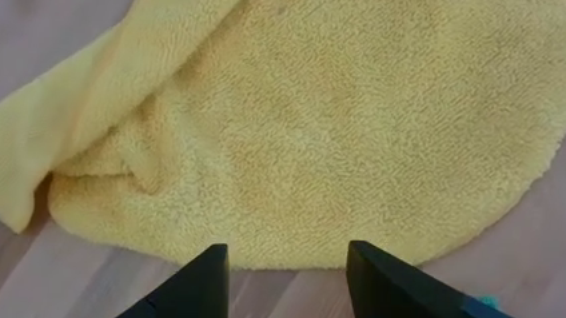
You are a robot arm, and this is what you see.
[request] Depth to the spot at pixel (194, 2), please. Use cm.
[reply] 22.5cm
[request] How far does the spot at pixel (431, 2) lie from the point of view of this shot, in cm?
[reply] 22.6cm
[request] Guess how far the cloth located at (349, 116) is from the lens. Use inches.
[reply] 8.6in
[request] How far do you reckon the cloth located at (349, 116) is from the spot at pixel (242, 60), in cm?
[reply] 6.5cm
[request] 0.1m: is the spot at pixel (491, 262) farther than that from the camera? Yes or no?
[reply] yes
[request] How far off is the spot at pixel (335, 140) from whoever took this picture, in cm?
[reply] 21.6cm
